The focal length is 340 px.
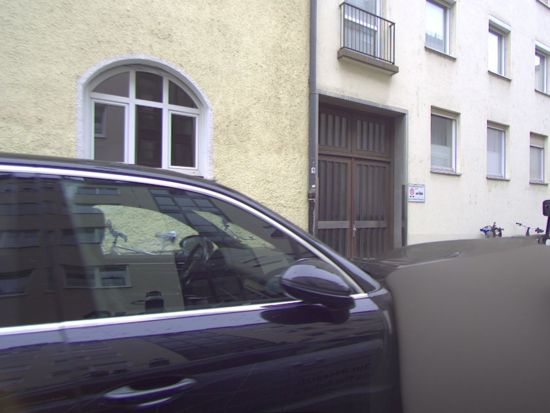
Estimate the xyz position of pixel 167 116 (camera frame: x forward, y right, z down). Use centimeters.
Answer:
(531, -164, -133)

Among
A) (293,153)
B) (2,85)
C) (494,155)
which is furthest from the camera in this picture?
(494,155)

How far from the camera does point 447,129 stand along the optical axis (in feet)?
29.0

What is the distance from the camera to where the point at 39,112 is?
437 cm

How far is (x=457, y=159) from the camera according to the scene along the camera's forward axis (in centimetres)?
857

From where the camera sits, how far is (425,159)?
26.0 ft

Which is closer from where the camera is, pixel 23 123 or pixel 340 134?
pixel 23 123

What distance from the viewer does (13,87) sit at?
14.0 ft

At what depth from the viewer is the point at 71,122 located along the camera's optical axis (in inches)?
178

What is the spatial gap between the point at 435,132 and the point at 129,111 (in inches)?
290

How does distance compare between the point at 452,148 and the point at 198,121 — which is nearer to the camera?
the point at 198,121

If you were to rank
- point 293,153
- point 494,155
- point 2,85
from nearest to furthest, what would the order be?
point 2,85 < point 293,153 < point 494,155

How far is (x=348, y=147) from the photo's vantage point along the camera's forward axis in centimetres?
728

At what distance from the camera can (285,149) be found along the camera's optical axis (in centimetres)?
602

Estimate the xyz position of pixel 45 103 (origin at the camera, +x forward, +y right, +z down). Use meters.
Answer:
(4.40, -2.87, -1.23)

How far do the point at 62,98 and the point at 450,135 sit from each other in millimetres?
8415

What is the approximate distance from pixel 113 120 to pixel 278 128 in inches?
251

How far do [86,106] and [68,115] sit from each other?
0.36 m

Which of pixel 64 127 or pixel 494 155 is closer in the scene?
pixel 64 127

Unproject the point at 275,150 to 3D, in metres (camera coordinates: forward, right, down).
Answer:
(5.95, 0.03, -0.95)

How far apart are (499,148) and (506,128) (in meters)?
0.60

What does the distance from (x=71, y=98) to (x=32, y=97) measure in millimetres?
413

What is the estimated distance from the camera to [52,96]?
14.5ft
